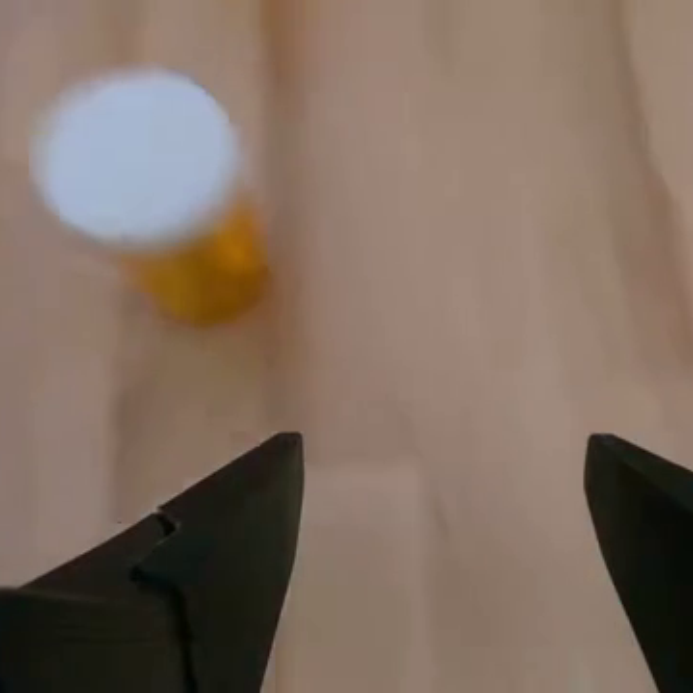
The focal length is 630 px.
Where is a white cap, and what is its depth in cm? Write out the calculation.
Location: (135, 147)
Edge pixels: (31, 158), (239, 158)
Apparent span = 239 - 31 = 208 px
Actual span ~ 4.3 cm
Distance = focal length * actual span / apparent span = 630 * 4.3 / 208 = 13.0 cm
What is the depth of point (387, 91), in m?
0.220
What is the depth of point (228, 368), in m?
0.189
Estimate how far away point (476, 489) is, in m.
0.181
